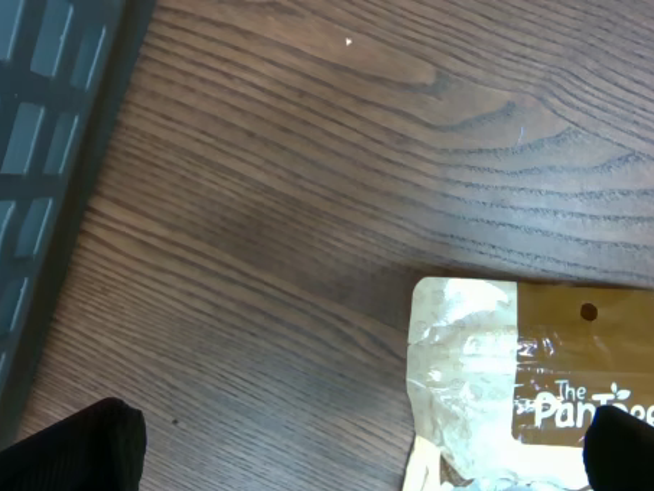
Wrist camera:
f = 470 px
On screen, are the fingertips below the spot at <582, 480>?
no
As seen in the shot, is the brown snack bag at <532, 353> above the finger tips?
yes
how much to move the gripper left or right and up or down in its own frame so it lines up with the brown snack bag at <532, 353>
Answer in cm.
right 7.1 cm and down 4.4 cm
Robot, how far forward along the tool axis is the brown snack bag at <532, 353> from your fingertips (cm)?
8.2 cm
